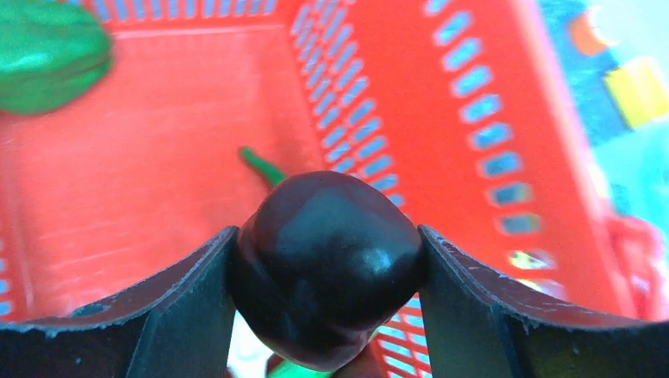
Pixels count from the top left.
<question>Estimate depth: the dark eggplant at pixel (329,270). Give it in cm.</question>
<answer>About 10.4 cm.</answer>
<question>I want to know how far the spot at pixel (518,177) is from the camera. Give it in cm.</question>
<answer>About 18.5 cm.</answer>
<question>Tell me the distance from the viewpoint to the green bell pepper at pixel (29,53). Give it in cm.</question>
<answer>About 25.1 cm.</answer>
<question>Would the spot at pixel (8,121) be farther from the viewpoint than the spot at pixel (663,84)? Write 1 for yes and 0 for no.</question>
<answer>0</answer>
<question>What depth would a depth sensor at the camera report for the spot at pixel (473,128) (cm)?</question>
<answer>About 20.2 cm.</answer>
